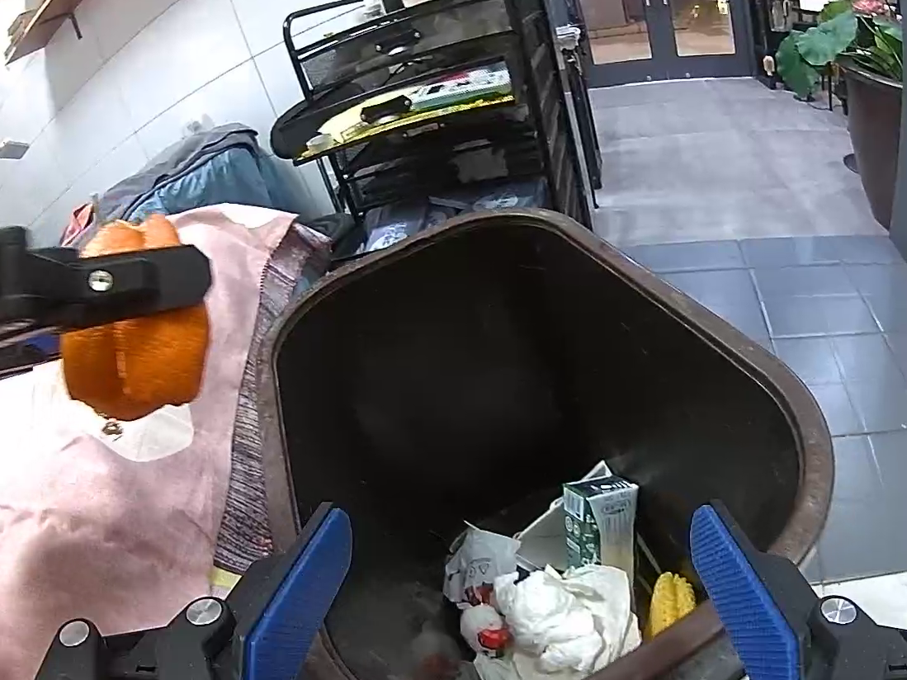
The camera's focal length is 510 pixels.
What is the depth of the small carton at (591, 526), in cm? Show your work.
Actual size ≈ 5.3 cm
Edges: (564, 525), (634, 528)
Apparent size = √((634 − 564)² + (528 − 525)²) = 70 px
Depth = focal length × actual size ÷ apparent size = 510 × 5.3 ÷ 70 = 38.6 cm
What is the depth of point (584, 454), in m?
0.449
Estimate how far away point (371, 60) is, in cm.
61.9
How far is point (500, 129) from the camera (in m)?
0.689
